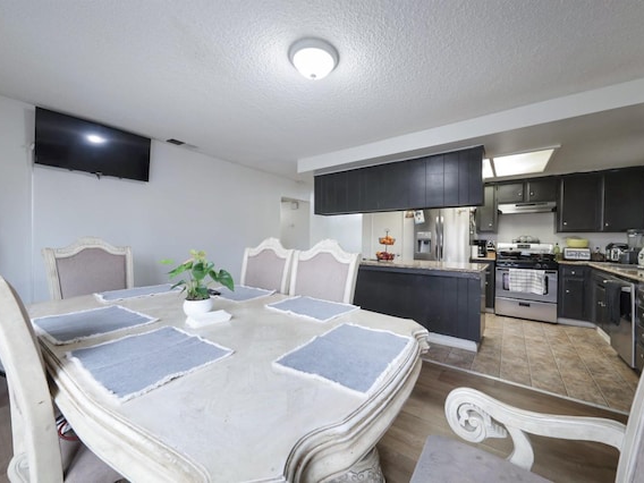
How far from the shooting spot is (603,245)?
3.86 meters

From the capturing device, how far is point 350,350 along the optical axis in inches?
34.6

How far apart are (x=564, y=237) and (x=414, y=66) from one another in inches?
168

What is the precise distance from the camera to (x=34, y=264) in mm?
2433

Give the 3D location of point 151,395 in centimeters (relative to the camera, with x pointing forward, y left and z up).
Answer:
(65, 41, -37)

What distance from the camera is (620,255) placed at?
3392 mm

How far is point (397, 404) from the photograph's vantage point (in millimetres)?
683

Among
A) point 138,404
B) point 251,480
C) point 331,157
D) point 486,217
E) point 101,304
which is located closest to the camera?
point 251,480

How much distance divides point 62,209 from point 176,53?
2.00 meters

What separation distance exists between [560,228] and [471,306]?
2.64 metres

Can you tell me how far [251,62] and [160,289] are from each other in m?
1.69

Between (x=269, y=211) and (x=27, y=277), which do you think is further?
(x=269, y=211)

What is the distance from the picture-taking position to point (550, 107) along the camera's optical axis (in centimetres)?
202

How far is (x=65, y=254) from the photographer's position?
1.90 metres

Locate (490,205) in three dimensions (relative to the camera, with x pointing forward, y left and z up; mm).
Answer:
(4357, -2919, 618)

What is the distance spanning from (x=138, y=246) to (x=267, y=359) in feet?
9.74

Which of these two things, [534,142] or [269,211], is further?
[269,211]

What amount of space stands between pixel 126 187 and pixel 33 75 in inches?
47.3

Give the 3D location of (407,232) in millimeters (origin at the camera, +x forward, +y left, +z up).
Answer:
(3937, -1332, 133)

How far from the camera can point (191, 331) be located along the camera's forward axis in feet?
3.59

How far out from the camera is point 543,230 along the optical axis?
167 inches

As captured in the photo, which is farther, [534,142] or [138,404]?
[534,142]

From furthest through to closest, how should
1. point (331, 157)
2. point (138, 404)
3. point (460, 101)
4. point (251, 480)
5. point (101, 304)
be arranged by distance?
point (331, 157) > point (460, 101) > point (101, 304) > point (138, 404) > point (251, 480)
